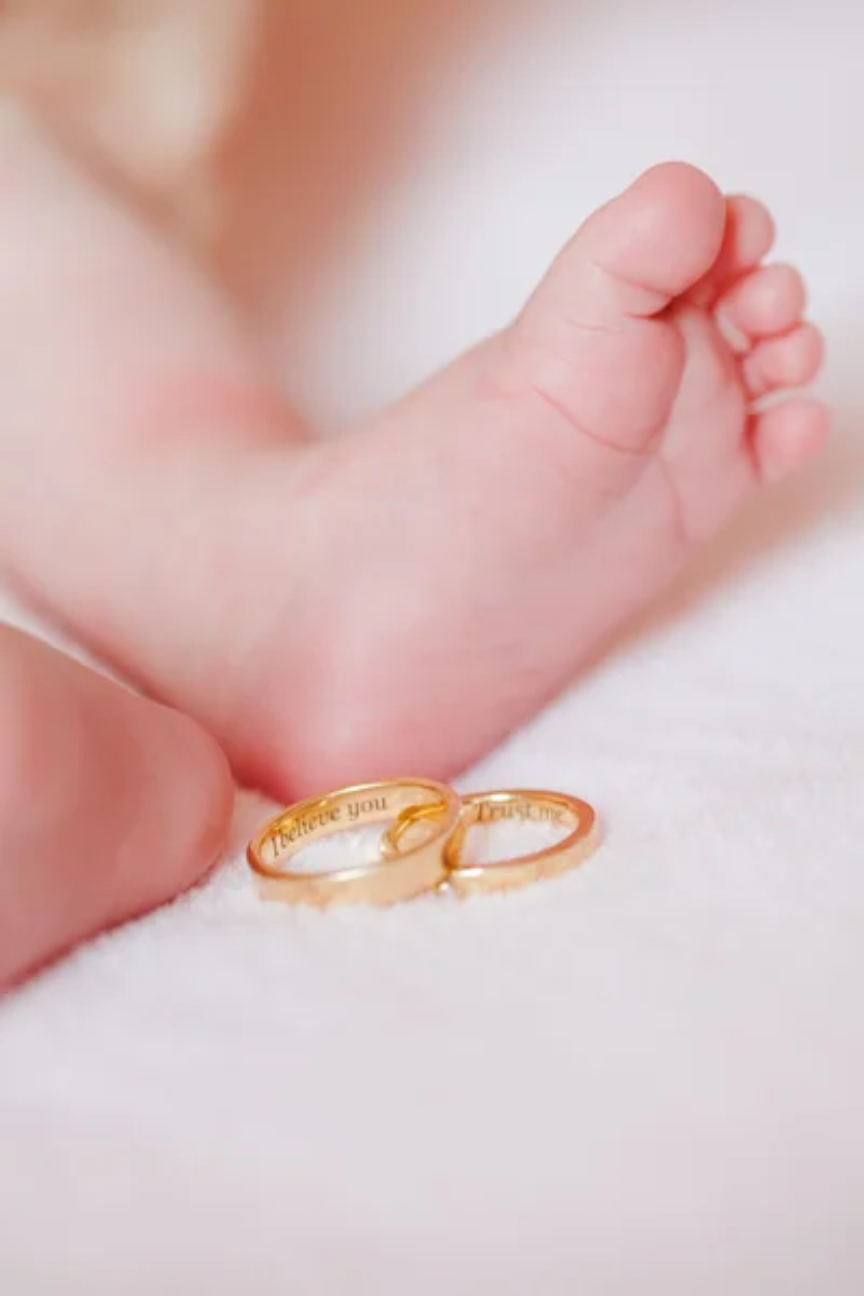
What depth does the camera see the gold ring at (346, 817) at?
=> 26.0 cm
Find the distance between the spot at (731, 415) and the camera.
=> 26.6 cm
Is the spot at (119, 584) farther from the camera than the spot at (519, 953), or is it the other way around?
=> The spot at (119, 584)
The spot at (731, 415) and the gold ring at (346, 817): distance?
=> 5.9 cm
Guess how far the spot at (612, 791) is from the lens.
=> 25.5 cm
